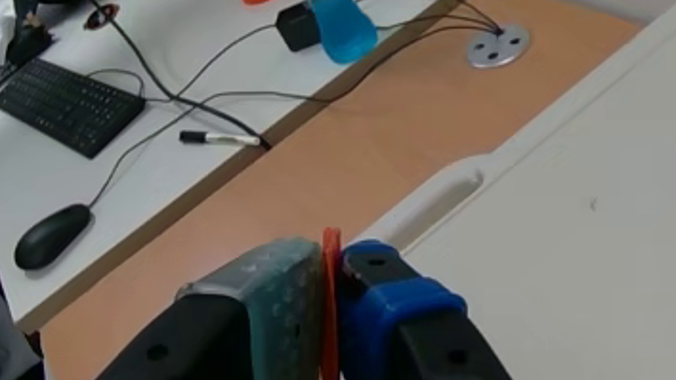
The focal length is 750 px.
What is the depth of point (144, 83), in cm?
109.3
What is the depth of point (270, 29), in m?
1.050
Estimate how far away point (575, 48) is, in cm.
78.7
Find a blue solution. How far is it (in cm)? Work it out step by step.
Pixel: (346, 29)
Opposite edges: (321, 38), (360, 11)
Size in the image = √((360 − 321)² + (38 − 11)²) = 47 px
True size ≈ 5.8 cm
Depth = focal length × true size ÷ size in the image = 750 × 5.8 ÷ 47 = 92.6 cm
